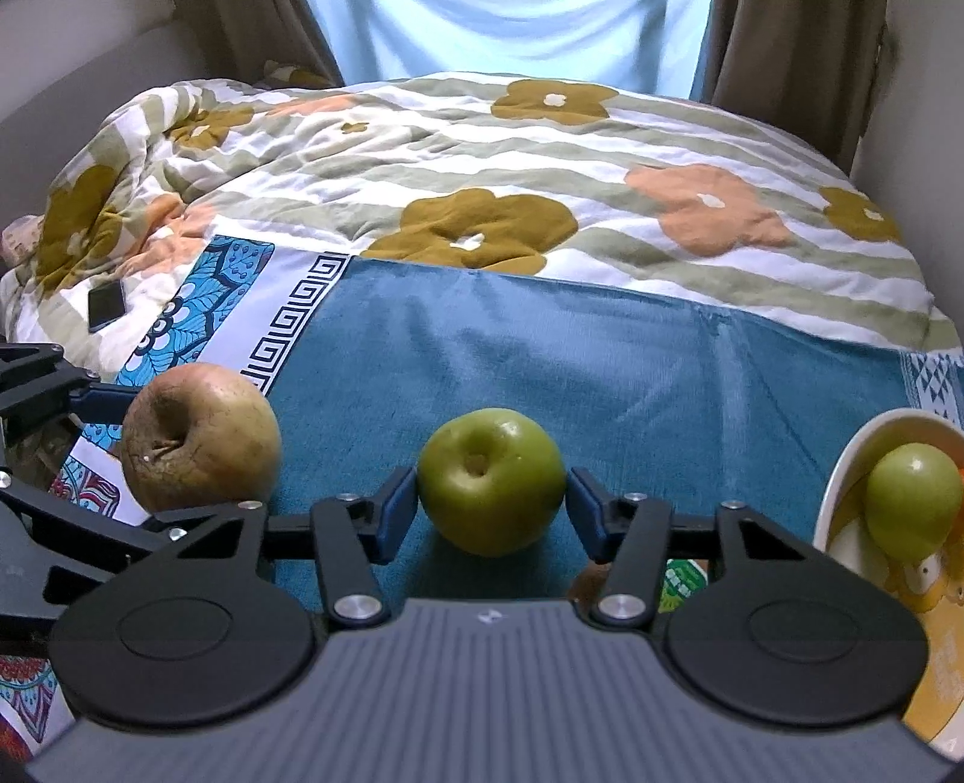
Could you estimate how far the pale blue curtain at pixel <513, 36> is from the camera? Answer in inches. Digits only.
43.5
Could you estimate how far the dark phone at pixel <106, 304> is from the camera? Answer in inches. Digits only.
22.2
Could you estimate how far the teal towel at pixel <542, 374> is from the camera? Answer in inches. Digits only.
8.7
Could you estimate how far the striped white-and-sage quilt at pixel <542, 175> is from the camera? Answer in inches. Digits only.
26.2
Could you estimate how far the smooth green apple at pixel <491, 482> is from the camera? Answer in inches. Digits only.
5.0
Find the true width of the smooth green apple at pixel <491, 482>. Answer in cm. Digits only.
4.5
